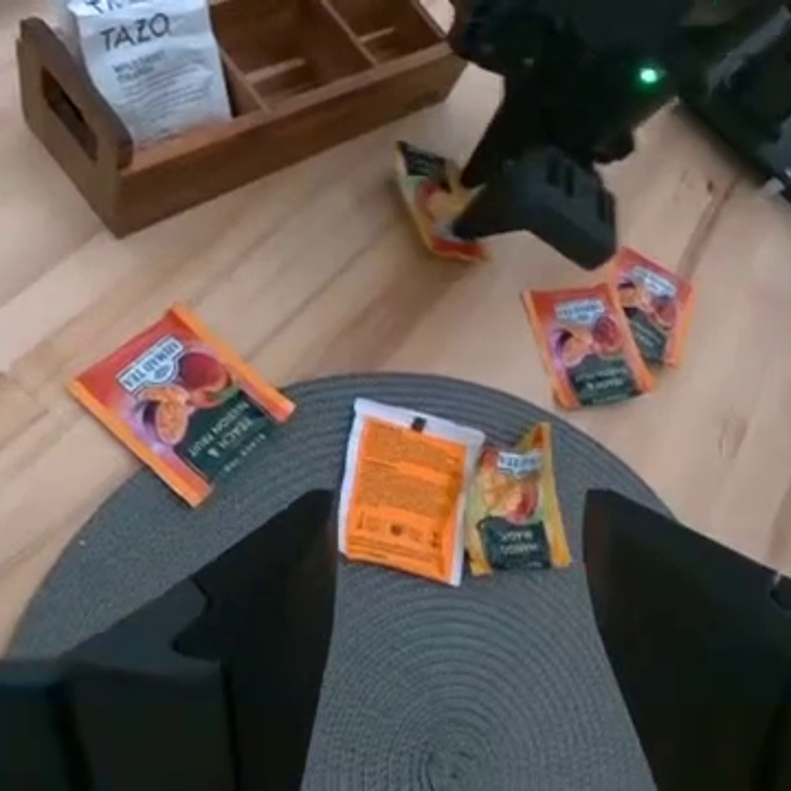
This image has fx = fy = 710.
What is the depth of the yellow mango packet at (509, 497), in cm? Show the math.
Actual span ≈ 5.9 cm
Opposite edges: (502, 448), (521, 567)
Span in the image = √((521 − 502)² + (567 − 448)²) = 121 px
Depth = focal length × actual span / span in the image = 710 × 5.9 / 121 = 34.6 cm
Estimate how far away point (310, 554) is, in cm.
8.5
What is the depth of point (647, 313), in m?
0.455
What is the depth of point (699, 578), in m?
0.073
